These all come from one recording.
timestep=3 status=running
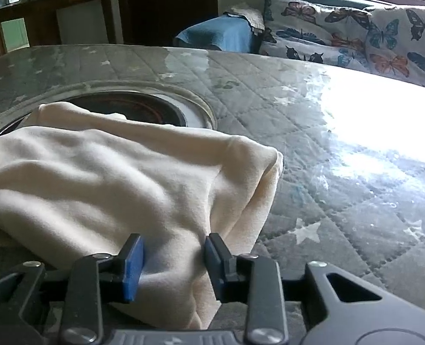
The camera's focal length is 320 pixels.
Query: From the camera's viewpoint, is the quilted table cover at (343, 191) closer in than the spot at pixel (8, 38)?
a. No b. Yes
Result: b
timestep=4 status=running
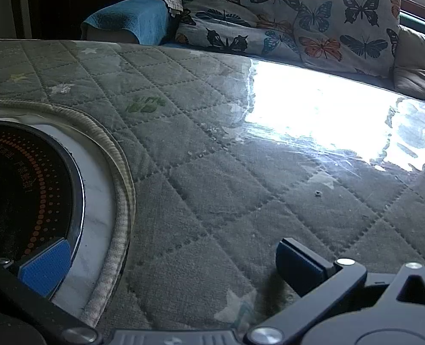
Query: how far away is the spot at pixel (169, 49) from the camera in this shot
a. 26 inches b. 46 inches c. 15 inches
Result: c
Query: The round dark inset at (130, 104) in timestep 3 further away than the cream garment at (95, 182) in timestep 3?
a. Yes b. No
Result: a
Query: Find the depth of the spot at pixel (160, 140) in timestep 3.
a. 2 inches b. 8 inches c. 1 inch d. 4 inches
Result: b
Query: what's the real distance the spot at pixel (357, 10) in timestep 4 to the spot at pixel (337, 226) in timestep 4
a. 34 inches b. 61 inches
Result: b
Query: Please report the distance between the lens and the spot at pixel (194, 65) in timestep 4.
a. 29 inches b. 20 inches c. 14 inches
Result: c
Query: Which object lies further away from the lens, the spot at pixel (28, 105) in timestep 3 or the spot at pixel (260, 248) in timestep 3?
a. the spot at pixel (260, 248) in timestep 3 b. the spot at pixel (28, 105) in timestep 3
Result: b
